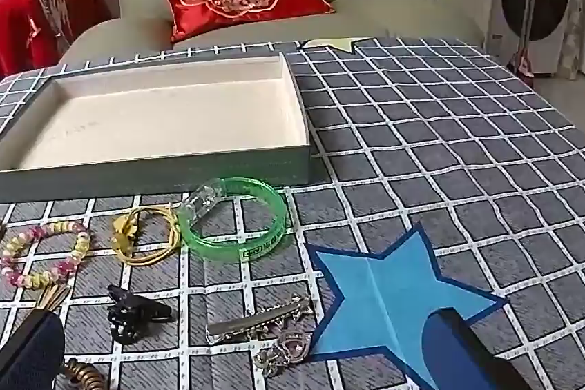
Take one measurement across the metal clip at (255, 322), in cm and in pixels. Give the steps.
Physical size ≈ 6.1 cm
Opposite edges: (206, 338), (310, 306)
Apparent size = √((310 − 206)² + (338 − 306)²) = 109 px
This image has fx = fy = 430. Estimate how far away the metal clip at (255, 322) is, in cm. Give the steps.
Distance from the camera = focal length × physical size / apparent size = 430 × 6.1 / 109 = 24.1 cm
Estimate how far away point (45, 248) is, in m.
0.292
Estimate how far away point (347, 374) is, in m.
0.203
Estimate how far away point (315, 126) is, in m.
0.399
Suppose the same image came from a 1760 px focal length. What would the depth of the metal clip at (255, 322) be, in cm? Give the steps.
Distance from the camera = focal length × physical size / apparent size = 1760 × 6.1 / 109 = 98.5 cm
